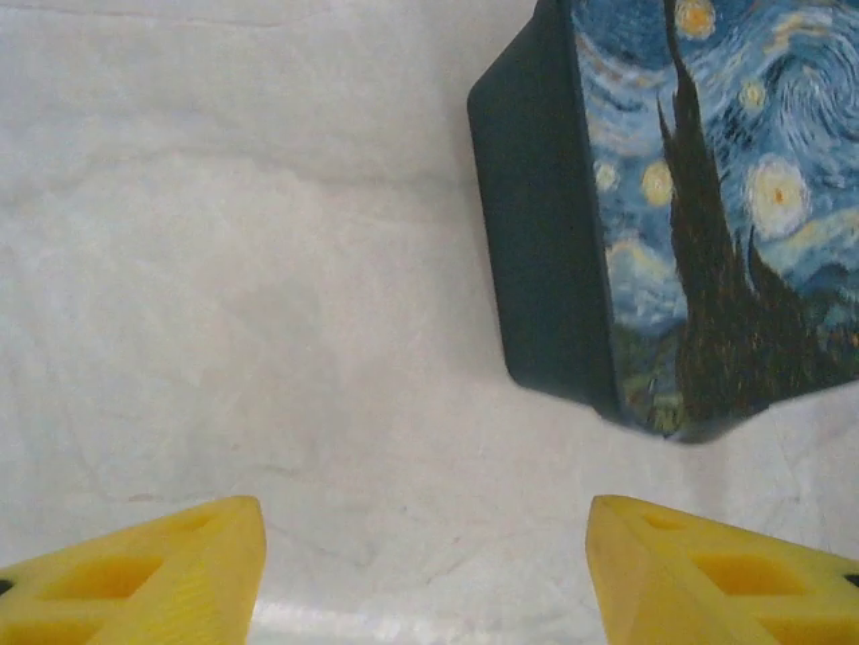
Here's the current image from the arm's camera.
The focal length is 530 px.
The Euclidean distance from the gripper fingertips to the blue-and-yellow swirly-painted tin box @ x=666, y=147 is 115mm.
